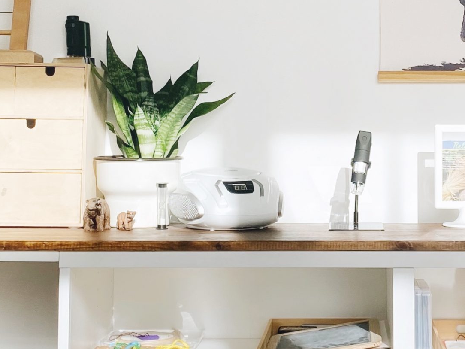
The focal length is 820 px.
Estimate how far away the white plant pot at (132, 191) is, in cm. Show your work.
Edge pixels: (95, 177), (179, 177)
Real size ~ 21.5 cm
Apparent size = 179 - 95 = 84 px
Distance = focal length * real size / apparent size = 820 * 21.5 / 84 = 209.9 cm
